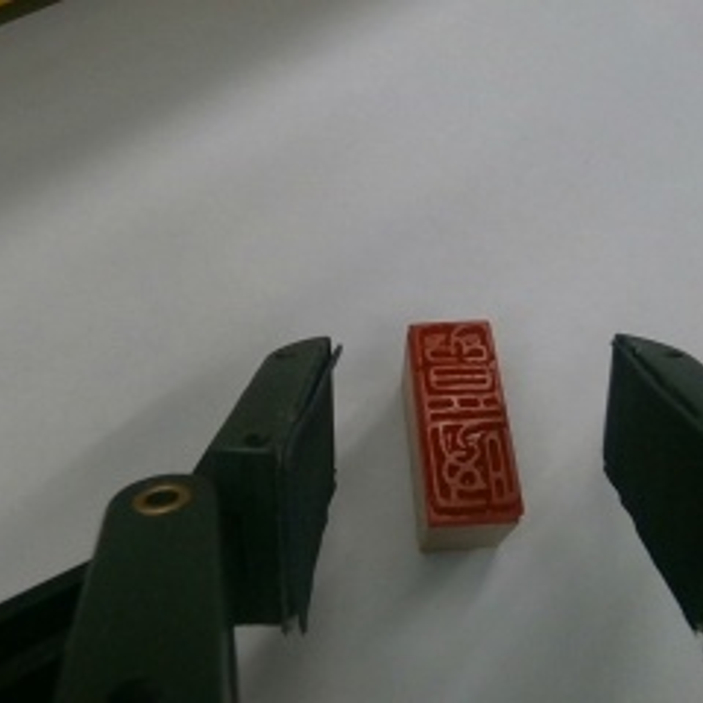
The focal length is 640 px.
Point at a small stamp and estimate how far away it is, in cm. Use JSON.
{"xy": [464, 437], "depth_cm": 10.4}
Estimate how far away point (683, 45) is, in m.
0.194
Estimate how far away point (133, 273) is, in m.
0.136
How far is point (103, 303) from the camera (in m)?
0.132
